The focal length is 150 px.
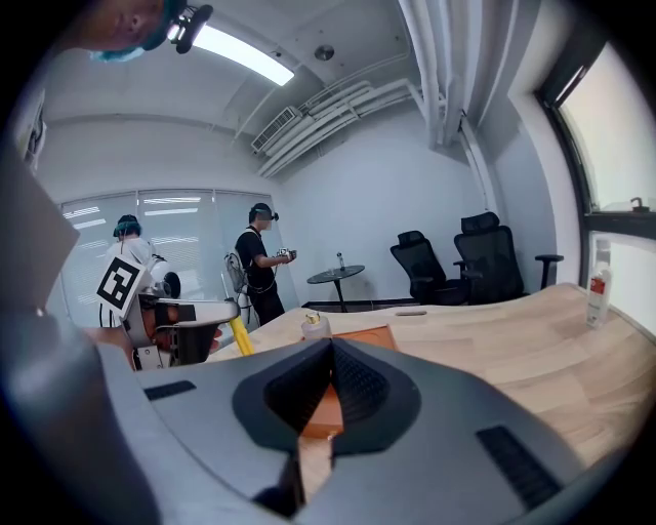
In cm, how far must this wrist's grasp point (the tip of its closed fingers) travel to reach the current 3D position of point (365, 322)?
51.7

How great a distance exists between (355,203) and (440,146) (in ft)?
4.505

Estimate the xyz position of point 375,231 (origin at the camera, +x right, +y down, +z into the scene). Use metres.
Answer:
(0.618, -0.435, 2.078)

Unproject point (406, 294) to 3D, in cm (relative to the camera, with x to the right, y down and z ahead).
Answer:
(105.7, 45.4, 202.6)

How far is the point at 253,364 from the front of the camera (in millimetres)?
70

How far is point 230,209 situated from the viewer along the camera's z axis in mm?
2046

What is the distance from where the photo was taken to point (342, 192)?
7.219ft

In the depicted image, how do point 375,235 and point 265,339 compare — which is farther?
point 375,235

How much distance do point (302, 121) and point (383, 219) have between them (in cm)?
175.5

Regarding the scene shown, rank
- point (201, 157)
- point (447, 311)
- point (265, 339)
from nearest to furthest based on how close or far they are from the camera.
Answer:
1. point (447, 311)
2. point (265, 339)
3. point (201, 157)

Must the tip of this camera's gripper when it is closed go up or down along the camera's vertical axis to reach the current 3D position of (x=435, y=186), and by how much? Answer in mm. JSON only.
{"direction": "up", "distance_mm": 982}

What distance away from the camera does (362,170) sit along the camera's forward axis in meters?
1.983

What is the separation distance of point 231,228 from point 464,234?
2801 mm

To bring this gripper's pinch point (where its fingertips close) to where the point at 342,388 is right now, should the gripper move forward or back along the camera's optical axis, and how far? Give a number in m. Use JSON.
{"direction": "back", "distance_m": 0.026}

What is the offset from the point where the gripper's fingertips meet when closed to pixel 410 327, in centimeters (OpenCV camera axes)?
(26.4, 15.8, 34.1)

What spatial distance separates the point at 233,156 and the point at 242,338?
3.086 metres

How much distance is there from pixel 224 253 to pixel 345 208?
187.0cm

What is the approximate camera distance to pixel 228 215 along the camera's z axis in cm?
201.1

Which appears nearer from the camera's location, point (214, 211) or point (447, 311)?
point (447, 311)

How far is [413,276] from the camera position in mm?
1458

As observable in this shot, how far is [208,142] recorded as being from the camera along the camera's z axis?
169.7 cm

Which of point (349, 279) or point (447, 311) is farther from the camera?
point (349, 279)

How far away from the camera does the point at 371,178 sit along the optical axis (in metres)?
1.946

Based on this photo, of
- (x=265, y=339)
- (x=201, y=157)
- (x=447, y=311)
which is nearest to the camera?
(x=447, y=311)

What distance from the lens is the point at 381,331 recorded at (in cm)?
36.3

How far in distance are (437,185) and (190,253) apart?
125.19 inches

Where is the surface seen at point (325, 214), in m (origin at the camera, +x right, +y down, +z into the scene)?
(-0.092, -0.768, 2.420)
